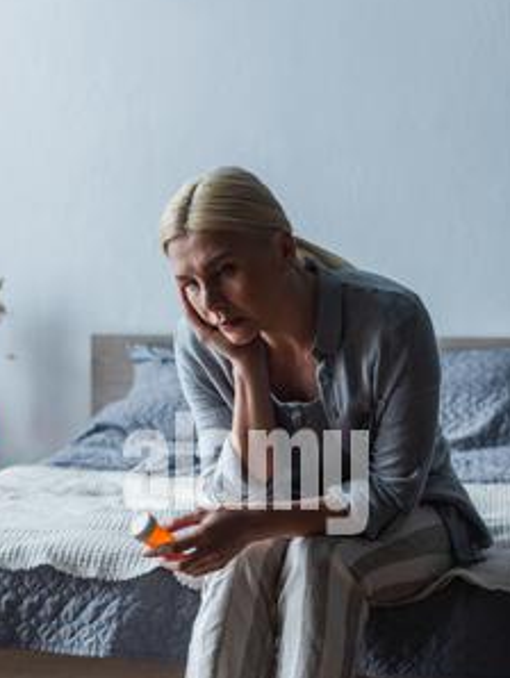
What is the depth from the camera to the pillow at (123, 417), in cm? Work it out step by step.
Opposite edges: (50, 460), (197, 459)
Physical size parallel to the image plane ≈ 33.8 cm
Size in the image = √((197 − 50)² + (460 − 459)²) = 147 px
Focal length ≈ 1350 px
Distance from the camera = focal length × physical size / size in the image = 1350 × 33.8 / 147 = 310.4 cm
